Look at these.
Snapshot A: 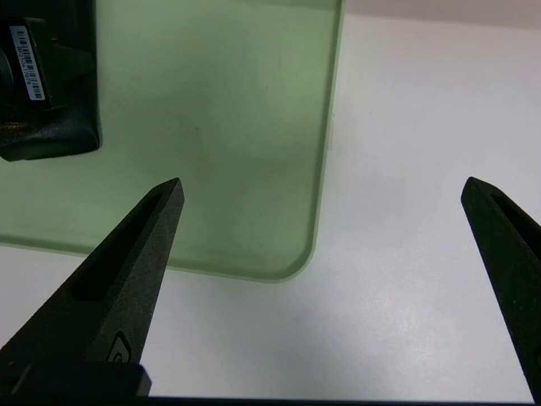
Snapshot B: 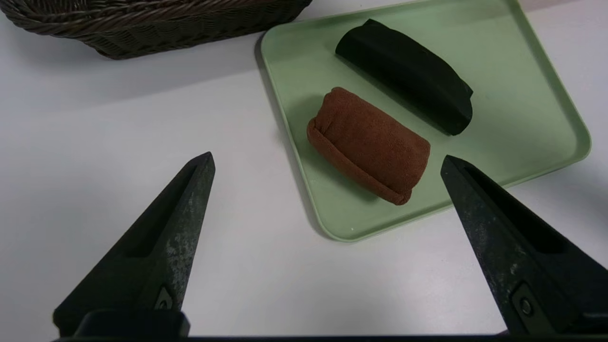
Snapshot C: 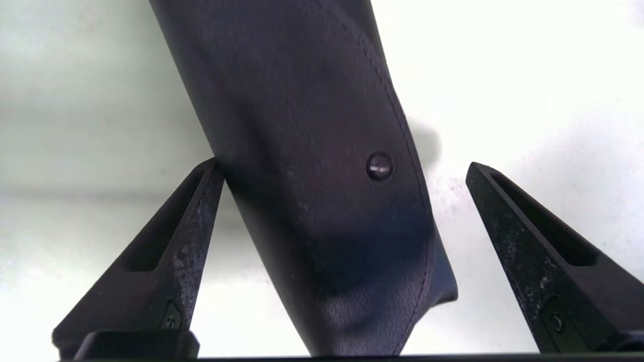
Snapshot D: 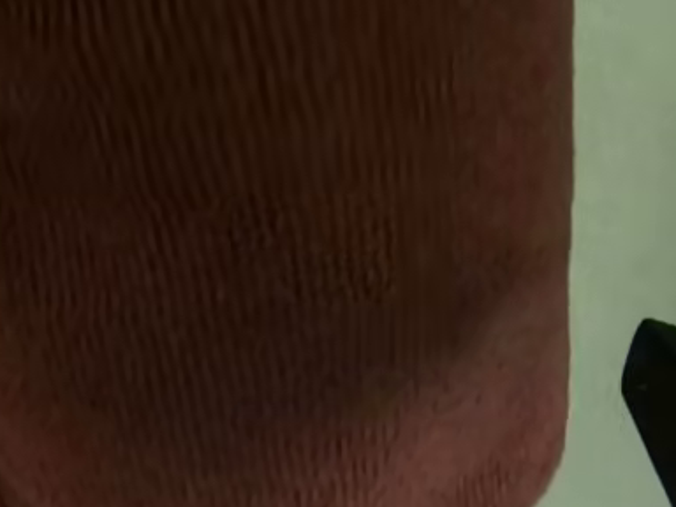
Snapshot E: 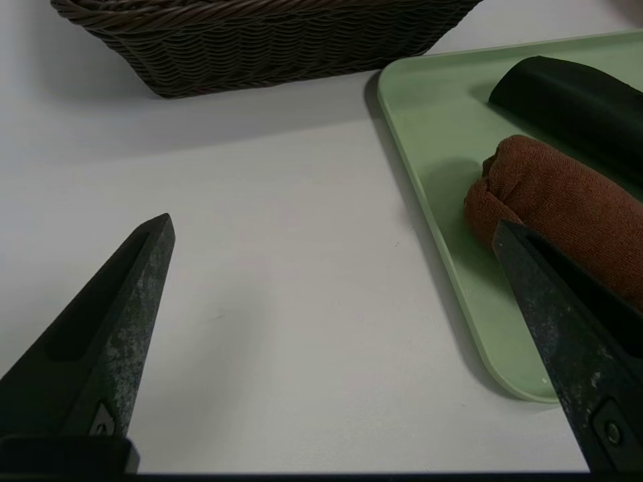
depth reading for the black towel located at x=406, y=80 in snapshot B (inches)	13.5
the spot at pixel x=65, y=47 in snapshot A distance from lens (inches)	10.9
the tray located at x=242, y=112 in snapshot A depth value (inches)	12.2
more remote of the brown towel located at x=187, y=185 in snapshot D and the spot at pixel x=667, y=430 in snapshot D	spot at pixel x=667, y=430 in snapshot D
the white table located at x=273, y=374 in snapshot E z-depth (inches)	9.6
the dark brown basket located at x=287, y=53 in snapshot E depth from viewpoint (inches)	11.9
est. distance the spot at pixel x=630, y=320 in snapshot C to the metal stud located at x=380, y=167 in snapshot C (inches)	2.5
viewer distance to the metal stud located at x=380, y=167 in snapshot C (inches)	3.9
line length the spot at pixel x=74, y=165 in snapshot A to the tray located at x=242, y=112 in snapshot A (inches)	6.0
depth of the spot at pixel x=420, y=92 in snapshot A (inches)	11.7
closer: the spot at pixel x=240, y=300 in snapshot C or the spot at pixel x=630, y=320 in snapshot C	spot at pixel x=630, y=320 in snapshot C
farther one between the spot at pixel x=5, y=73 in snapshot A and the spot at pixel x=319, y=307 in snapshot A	spot at pixel x=319, y=307 in snapshot A
